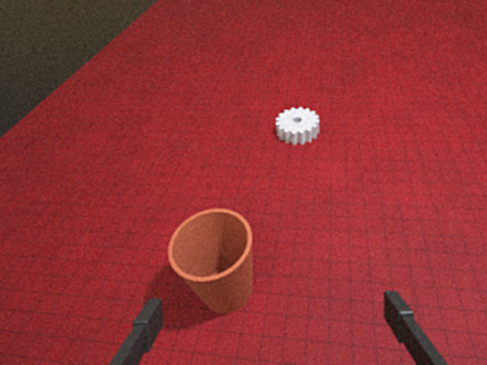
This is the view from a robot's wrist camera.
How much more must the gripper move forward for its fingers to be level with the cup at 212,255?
15.6 cm
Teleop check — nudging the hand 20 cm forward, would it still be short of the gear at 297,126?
Yes
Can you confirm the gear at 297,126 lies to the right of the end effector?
Yes
